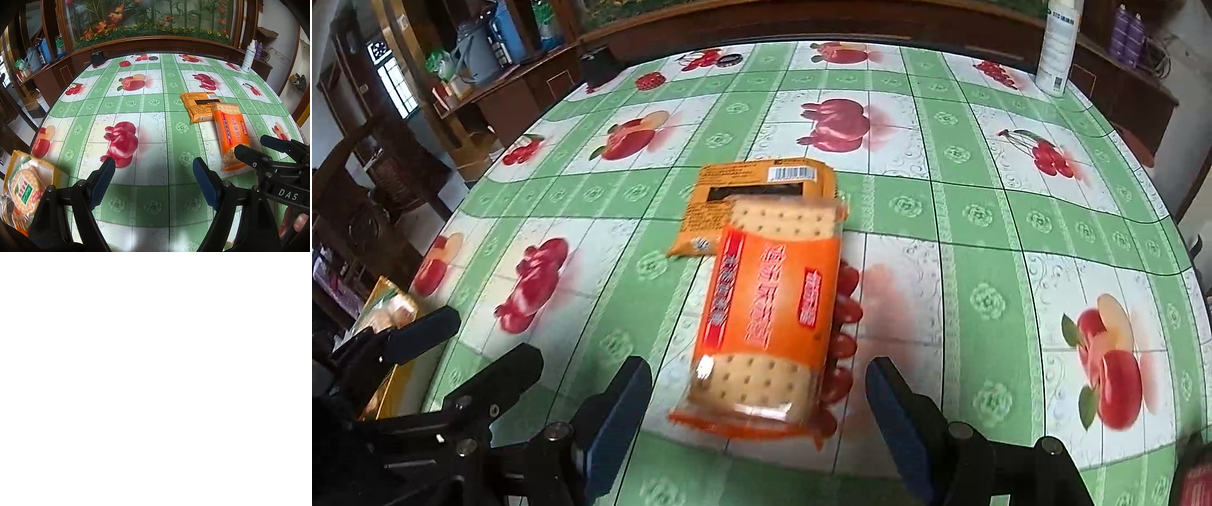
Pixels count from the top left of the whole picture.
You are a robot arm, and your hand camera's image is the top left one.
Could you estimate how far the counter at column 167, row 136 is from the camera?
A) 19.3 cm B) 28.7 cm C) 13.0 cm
A)
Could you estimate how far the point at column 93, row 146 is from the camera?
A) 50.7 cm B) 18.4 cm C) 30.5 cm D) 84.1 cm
B)
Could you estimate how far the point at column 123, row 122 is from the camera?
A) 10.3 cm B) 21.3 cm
B)
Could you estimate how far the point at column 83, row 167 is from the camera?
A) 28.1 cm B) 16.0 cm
B)
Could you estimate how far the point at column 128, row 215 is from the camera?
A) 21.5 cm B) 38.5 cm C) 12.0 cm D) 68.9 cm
C)
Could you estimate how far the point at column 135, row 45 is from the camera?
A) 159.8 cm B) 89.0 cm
B)
